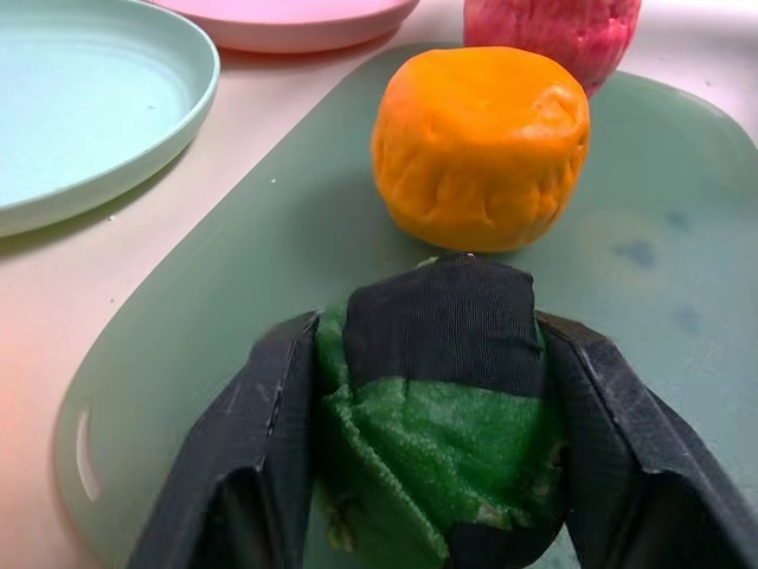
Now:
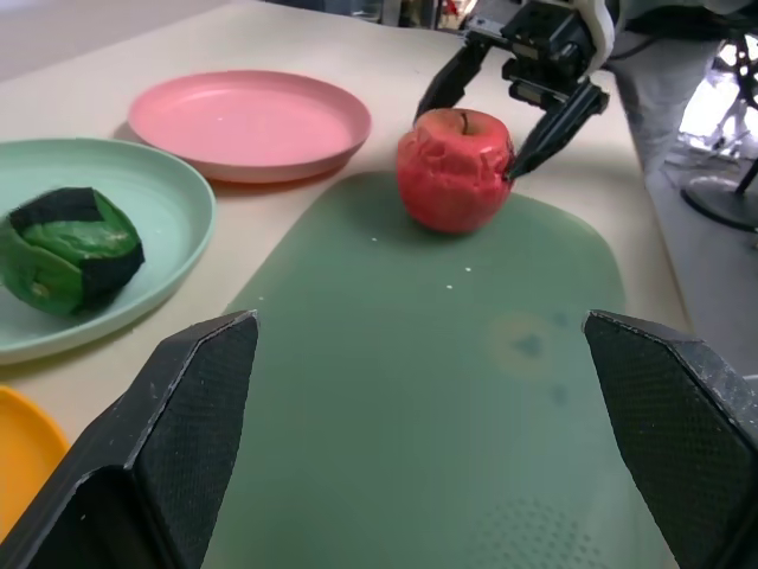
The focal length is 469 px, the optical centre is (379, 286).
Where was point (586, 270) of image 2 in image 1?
[714, 162]
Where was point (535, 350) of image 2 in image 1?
[647, 259]
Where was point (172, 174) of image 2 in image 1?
[174, 37]
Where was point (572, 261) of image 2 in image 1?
[693, 150]
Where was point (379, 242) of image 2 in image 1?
hidden
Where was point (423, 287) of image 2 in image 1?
hidden
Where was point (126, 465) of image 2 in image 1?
on the gripper
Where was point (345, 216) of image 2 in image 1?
hidden
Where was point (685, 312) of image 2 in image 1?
out of view
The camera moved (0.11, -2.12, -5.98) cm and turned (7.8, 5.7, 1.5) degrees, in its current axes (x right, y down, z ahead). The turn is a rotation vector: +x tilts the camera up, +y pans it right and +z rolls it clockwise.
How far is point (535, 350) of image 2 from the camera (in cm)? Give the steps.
Match in image 1: (647, 259)
Lens distortion: small
Without the rotation = (647, 259) rotated by (-7.8, -5.7, -1.5) degrees = (588, 317)
Shift in x = 588 - 535 = 53 px
Pixels from centre = 588 - 379 = 209 px
Depth = (focal length * move right - pixels from centre * move ahead) / shift = (469 * 0.11 - 209 * (-5.98)) / 53 = (51.59 - (-1249.82)) / 53 = 1301.41 / 53 = 24.6 cm
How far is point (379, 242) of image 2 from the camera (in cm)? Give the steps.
Match in image 1: hidden, so can't triangulate
Estimated depth: about 29.4 cm
